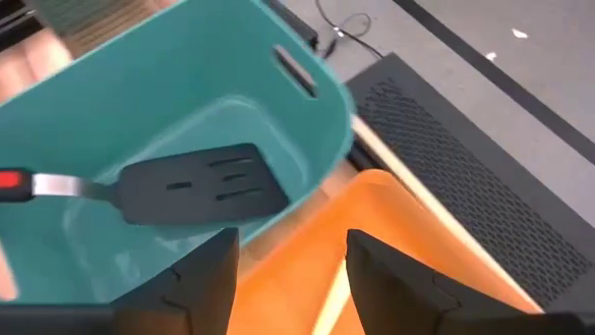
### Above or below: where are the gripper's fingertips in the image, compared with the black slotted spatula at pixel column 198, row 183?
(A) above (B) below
(B)

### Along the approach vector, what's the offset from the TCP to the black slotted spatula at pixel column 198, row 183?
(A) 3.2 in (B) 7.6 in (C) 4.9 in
(B)

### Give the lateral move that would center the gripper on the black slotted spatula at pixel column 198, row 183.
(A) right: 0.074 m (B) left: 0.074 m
(B)

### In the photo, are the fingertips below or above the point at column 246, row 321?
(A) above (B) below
(A)

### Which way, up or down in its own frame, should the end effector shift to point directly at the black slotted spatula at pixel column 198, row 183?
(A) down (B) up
(A)

